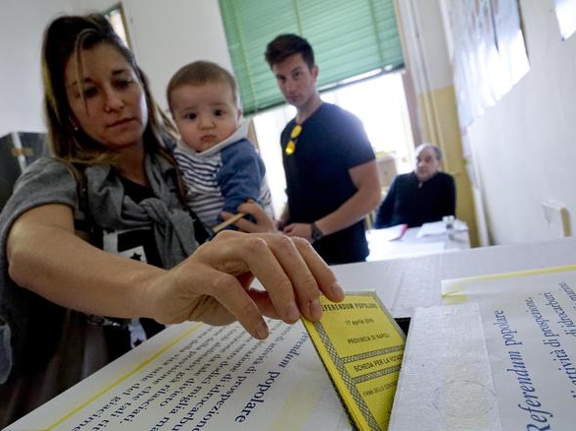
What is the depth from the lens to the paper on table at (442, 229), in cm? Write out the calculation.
Edges: (418, 229), (467, 226)
True span parallel to the image plane ≈ 30.5 cm
Span in pixels = √((467 - 418)² + (229 - 226)²) = 49 px
Focal length ≈ 390 px
Depth = focal length · true span / span in pixels = 390 · 30.5 / 49 = 242.8 cm
